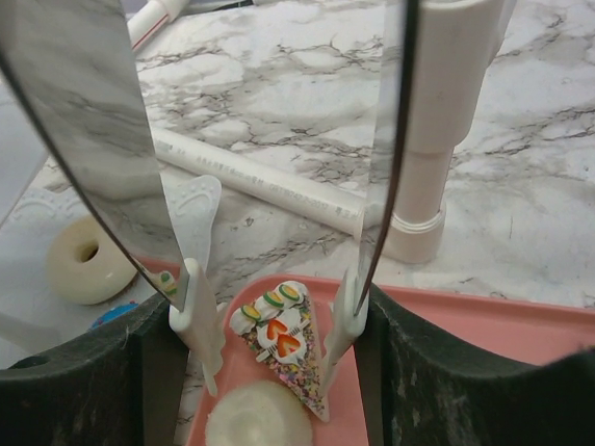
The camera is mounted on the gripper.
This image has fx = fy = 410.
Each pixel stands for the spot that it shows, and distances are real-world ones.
The spot at pixel <73, 334> from the spot at pixel <63, 267>, distance? Round it.

2 inches

In terms of depth, which comes first from the camera: the spot at pixel <382, 278> or the spot at pixel <532, 123>?

the spot at pixel <382, 278>

distance from camera to the spot at pixel <73, 334>? Round it.

11 inches

Can you tell how far the spot at pixel <266, 78> is from the camera? Round it.

15 inches

For the log: distance between the spot at pixel <334, 253> and the spot at pixel <266, 78>? Round it.

8 inches

